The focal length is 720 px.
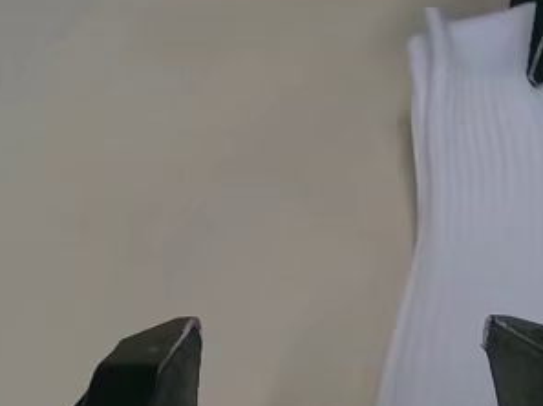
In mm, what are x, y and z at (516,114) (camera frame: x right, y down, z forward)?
(85, -30, 253)

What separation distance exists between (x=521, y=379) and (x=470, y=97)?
0.190 metres

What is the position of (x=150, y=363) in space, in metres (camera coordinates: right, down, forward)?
(-0.013, 0.017, 0.075)

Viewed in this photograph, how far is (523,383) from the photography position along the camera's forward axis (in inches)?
3.40

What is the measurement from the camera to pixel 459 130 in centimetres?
25.5

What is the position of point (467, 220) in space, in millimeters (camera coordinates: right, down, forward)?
(63, 6, 233)

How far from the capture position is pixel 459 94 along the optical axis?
26.5 cm

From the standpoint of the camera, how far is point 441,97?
0.265 m

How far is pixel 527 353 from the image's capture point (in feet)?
0.278

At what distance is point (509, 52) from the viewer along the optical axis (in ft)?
0.874

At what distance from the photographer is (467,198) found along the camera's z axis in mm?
239

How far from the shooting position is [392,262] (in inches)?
9.26

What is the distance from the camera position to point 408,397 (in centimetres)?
18.4
